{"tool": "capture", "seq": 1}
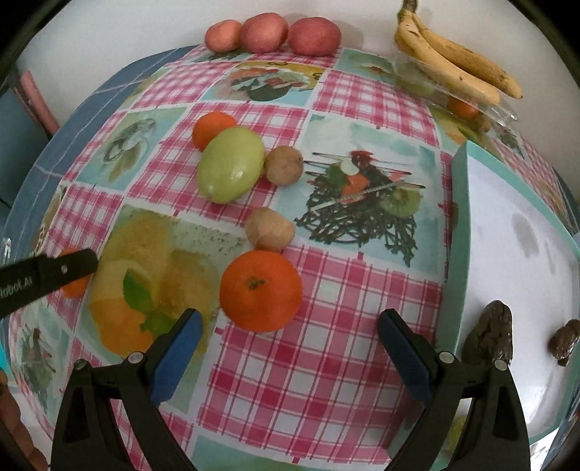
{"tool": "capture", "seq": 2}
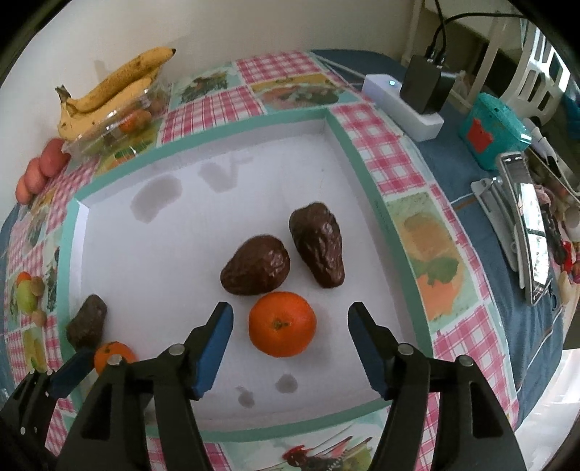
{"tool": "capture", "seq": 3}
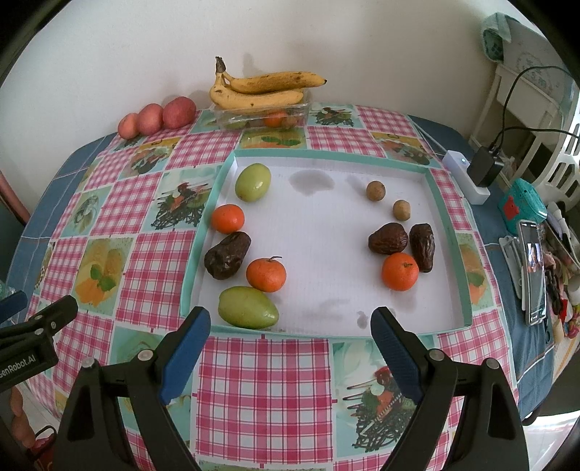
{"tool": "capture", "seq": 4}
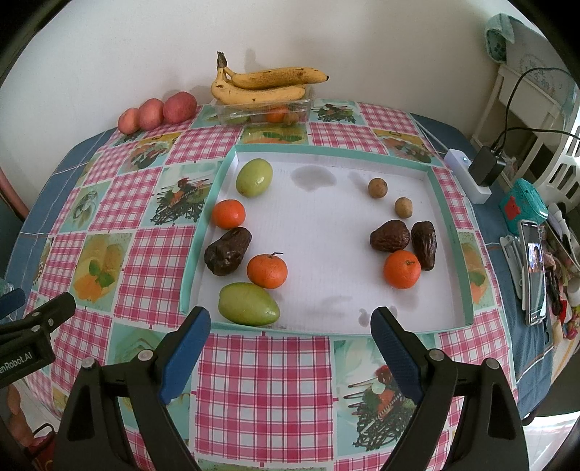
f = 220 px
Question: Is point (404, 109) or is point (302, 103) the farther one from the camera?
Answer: Point (404, 109).

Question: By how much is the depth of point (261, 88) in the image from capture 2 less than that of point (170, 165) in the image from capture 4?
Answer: 2.7 inches.

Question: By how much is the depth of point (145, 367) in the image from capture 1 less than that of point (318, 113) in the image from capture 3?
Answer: 14.1 inches.

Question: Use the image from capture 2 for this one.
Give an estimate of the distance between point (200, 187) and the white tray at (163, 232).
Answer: Approx. 2.0 inches.

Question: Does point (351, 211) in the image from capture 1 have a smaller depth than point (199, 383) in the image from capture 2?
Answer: No.

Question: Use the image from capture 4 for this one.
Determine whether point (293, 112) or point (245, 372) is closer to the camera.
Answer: Point (245, 372).

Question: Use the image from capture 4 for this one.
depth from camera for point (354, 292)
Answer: Approx. 8.5 inches.

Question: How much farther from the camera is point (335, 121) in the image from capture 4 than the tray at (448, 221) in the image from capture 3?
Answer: 6.1 inches.

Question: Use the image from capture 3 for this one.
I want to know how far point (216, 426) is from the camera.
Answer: Approx. 5.9 inches.

